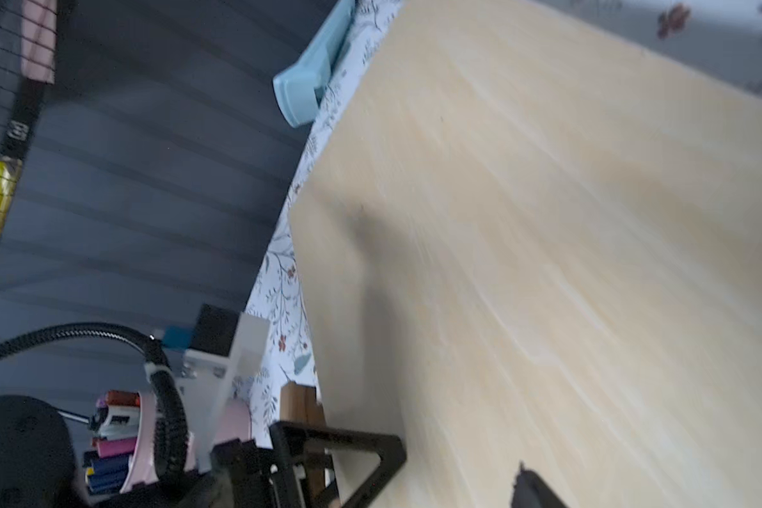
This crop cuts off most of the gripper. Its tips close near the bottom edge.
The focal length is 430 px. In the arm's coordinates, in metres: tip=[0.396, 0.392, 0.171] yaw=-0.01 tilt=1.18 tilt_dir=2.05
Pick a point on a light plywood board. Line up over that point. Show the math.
Light plywood board: pixel (632, 286)
Where the gripper would land: (602, 499)
Offset right in the picture ≈ 0.028 m
Offset up in the picture ≈ 0.071 m
Picture right, in the arm's axes = (cos(yaw), sin(yaw)) = (cos(-0.01), sin(-0.01)) = (1.000, -0.010)
Picture up, in the arm's axes = (-sin(yaw), cos(yaw)) = (0.010, 1.000)
Move = offset right * picture right + offset up * picture up = 0.028 * (1.000, -0.010) + 0.071 * (0.010, 1.000) = (0.029, 0.071) m
Target = tip + move = (0.396, 0.392) + (0.029, 0.071) = (0.425, 0.463) m
Length of the move = sqrt(0.029^2 + 0.071^2) = 0.077 m
Already lined up (within 0.02 m)? 0.077 >= 0.02, so no
